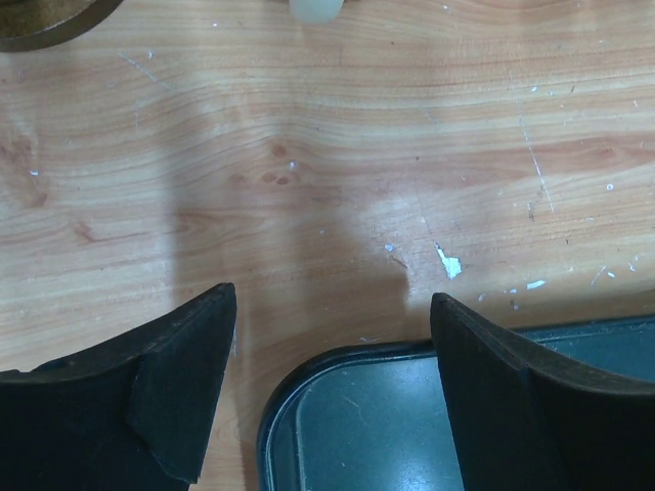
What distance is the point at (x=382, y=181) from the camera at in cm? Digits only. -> 16.0
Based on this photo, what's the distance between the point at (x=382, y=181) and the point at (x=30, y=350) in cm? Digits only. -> 15.0
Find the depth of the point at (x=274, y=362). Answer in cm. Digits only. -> 16.5
